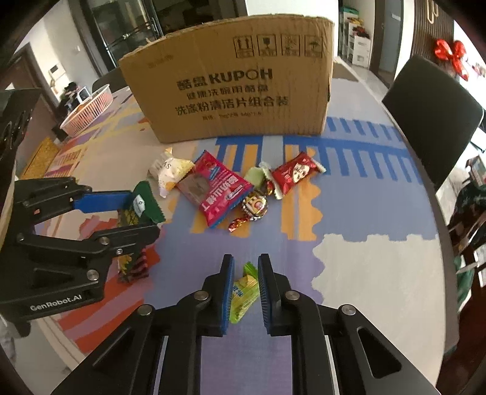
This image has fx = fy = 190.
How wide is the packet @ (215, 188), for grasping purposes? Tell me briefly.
Around 4.8 centimeters, I'd say.
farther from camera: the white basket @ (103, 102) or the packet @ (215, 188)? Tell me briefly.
The white basket.
